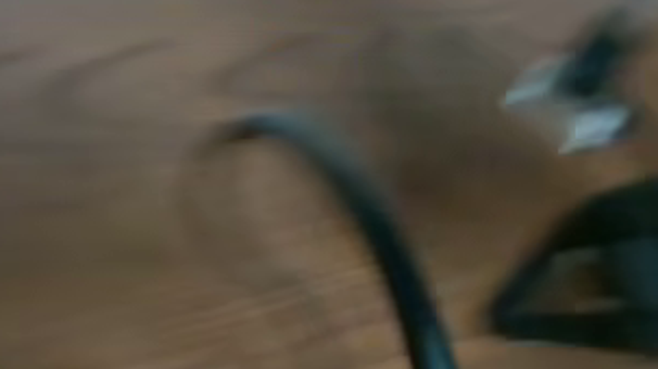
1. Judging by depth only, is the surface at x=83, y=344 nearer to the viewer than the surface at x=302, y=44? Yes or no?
yes
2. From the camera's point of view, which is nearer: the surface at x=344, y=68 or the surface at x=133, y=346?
the surface at x=133, y=346
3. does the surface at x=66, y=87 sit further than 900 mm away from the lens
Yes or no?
no
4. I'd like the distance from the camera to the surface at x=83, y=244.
412 mm
